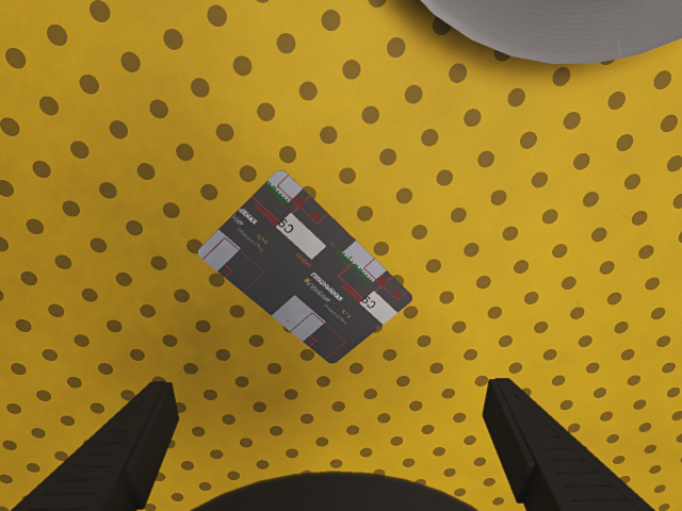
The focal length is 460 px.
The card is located 82 mm from the end effector's fingertips.
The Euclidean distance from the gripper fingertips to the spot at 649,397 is 206 mm.
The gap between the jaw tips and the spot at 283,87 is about 115 mm.
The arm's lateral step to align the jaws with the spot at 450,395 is 61 mm to the right.
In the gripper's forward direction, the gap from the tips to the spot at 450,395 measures 81 mm.
